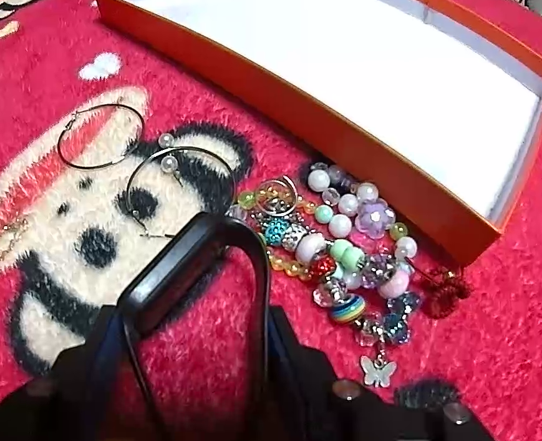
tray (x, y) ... x=320, y=125
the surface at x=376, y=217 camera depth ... 15.5 cm
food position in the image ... Food not visible
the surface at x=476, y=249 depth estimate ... 14.1 cm
